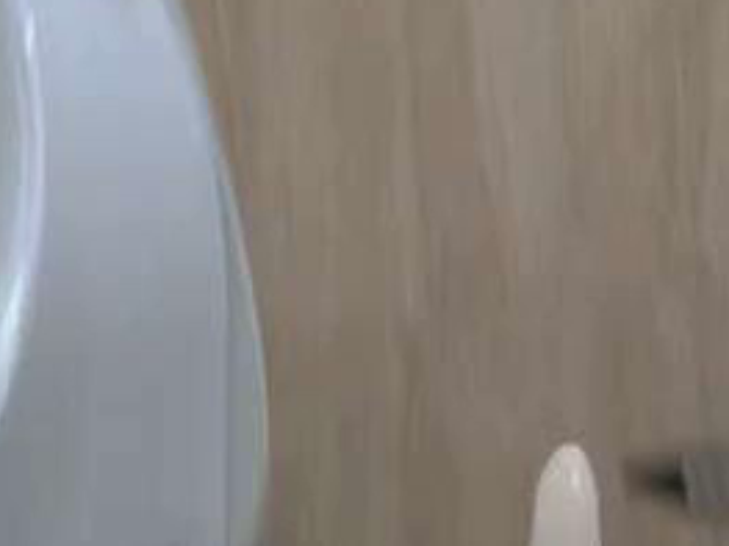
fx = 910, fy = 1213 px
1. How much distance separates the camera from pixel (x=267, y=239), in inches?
Close to 25.5 in.
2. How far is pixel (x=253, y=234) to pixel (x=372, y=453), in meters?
Roughly 0.140 m in a straight line.
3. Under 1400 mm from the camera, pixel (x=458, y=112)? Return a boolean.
True
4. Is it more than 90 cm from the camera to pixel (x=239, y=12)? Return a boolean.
False
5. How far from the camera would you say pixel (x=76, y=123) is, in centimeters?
25.9 cm from the camera.
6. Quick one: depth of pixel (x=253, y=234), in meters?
The depth is 0.651 m.
